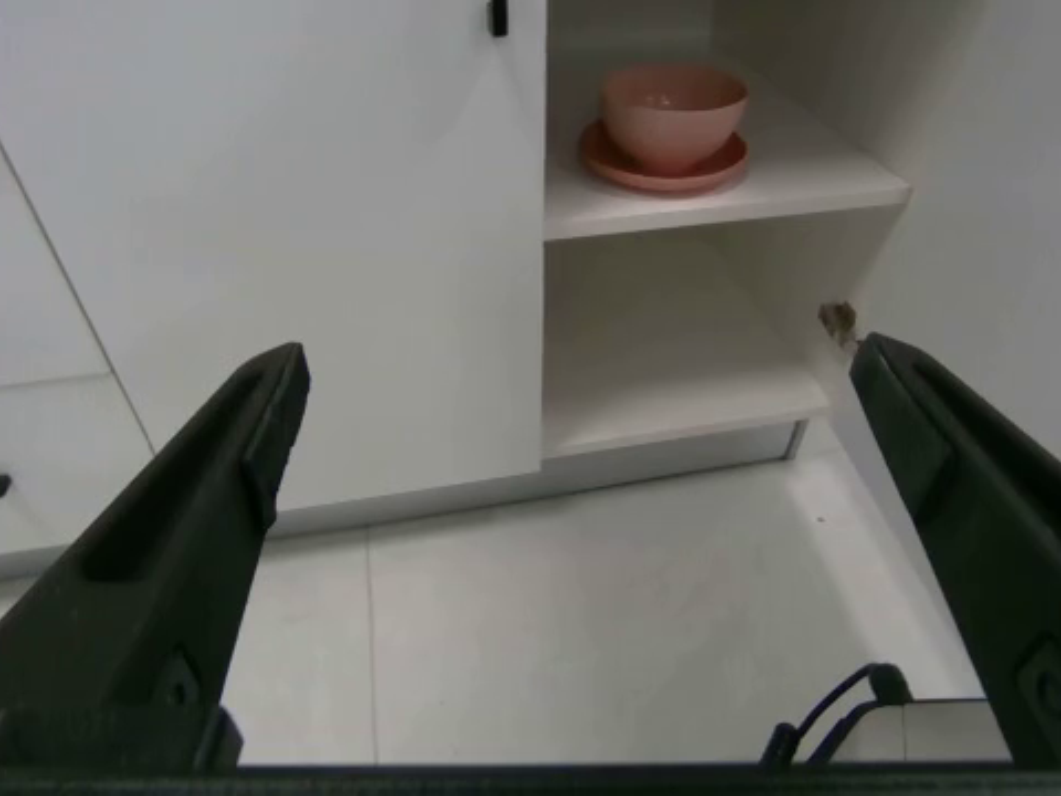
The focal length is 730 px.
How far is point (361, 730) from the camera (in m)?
0.70
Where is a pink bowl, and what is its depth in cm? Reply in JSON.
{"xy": [657, 91], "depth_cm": 74.0}
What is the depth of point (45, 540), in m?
0.74
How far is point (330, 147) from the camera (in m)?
0.54
